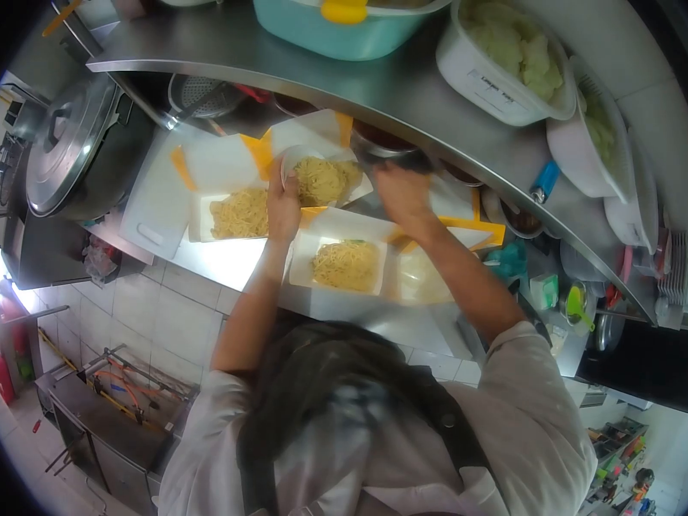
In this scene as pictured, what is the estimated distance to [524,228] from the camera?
0.592 metres

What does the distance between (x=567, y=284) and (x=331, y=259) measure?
2.926ft

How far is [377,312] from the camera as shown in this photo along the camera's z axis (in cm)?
63.6

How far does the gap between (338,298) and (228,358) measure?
306mm

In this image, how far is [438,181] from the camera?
25.65 inches

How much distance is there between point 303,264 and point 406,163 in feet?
1.213

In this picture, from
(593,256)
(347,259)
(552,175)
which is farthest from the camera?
(347,259)

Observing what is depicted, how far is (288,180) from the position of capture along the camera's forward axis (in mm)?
448

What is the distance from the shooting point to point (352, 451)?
18.1 centimetres

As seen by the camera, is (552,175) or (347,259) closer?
(552,175)

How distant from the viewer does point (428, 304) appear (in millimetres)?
648

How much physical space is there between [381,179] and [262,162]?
234 millimetres

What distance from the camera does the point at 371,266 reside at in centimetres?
59.5

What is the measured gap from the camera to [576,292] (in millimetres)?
695

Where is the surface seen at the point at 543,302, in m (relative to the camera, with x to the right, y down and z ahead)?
(0.634, 0.143, 0.661)

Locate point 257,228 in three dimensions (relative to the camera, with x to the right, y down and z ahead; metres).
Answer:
(-0.195, -0.067, 0.568)

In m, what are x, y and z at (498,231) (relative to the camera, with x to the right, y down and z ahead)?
(0.368, -0.065, 0.551)

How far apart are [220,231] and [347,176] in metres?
0.317

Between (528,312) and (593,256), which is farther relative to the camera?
(528,312)

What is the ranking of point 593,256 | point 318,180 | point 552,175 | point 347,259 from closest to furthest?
point 552,175 → point 593,256 → point 318,180 → point 347,259

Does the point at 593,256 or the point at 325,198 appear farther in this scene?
the point at 325,198

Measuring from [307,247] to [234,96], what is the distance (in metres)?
0.436

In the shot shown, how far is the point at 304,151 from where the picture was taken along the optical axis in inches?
20.44
